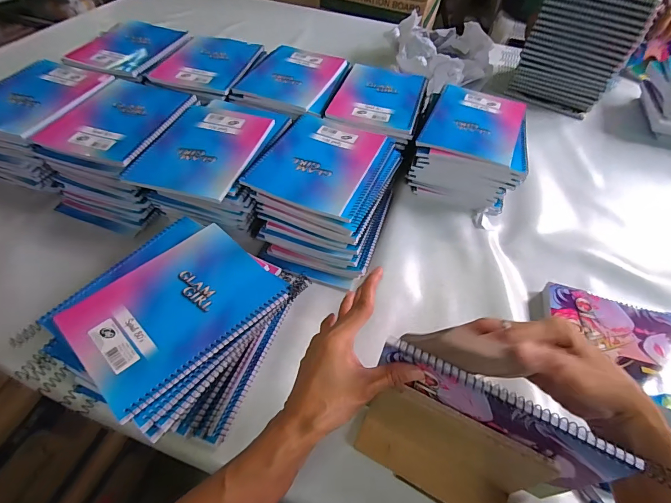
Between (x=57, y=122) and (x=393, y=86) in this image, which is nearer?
(x=57, y=122)

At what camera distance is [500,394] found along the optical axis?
276 mm

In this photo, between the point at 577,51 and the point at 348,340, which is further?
the point at 577,51

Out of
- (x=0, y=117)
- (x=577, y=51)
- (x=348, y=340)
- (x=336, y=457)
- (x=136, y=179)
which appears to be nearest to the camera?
(x=348, y=340)

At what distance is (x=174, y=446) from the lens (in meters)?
0.385

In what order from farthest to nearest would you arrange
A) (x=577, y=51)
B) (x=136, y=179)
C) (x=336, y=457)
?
1. (x=577, y=51)
2. (x=136, y=179)
3. (x=336, y=457)

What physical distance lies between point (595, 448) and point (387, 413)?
7.35 inches

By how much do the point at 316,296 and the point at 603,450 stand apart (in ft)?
1.135

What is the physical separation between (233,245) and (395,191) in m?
0.328

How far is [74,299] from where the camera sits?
0.391 metres

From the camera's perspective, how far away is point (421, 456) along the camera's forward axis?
376 mm

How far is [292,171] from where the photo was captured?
19.59 inches

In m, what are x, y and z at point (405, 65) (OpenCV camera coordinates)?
(0.172, -0.456, 0.864)

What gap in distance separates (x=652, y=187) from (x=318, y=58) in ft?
2.327

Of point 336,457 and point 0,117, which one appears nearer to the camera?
point 336,457

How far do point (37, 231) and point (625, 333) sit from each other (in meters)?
0.884

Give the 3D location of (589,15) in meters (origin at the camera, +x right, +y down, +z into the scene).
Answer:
(0.519, -0.483, 0.722)

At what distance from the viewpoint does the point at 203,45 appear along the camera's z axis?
2.435 feet

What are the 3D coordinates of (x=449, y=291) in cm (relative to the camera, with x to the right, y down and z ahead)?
(16.9, 6.0, 52.3)

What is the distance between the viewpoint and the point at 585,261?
1.890 feet

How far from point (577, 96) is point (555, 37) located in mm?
142

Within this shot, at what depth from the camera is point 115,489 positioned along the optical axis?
80.4 cm

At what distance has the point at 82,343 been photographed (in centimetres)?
35.0
